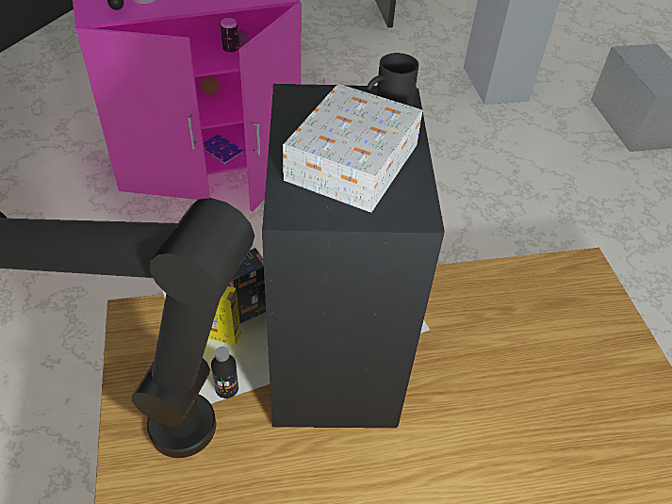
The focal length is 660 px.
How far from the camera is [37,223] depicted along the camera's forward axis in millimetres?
1033

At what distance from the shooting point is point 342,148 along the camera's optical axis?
101.7 centimetres

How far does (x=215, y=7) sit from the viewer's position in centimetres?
258.2

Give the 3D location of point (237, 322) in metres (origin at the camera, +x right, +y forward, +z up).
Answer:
(-0.232, 1.549, -0.166)

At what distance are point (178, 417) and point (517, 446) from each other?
2.380 feet

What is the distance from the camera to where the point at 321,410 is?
139.1 centimetres

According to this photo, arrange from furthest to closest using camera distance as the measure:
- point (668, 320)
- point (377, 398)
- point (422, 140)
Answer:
point (668, 320) → point (377, 398) → point (422, 140)

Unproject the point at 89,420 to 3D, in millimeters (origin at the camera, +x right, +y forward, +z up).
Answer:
(-843, 2241, -576)

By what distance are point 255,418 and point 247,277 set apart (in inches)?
12.48

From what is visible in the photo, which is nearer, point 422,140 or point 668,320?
point 422,140

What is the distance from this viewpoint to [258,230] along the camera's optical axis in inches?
113.89

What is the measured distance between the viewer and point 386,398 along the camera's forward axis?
1.358m

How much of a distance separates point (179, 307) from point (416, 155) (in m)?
0.466

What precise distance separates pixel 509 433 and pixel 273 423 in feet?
1.694

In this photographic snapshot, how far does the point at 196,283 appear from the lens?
0.915 metres

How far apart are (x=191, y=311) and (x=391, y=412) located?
574 millimetres

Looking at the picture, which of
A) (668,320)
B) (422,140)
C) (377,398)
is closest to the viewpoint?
(422,140)

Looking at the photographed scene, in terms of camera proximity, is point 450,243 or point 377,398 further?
point 450,243

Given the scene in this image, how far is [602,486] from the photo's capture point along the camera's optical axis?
138.7cm

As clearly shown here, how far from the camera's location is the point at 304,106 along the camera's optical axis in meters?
1.211

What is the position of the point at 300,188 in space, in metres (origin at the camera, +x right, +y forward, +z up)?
(-0.057, 1.060, 0.101)

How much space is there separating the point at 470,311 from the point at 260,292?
53.4 centimetres
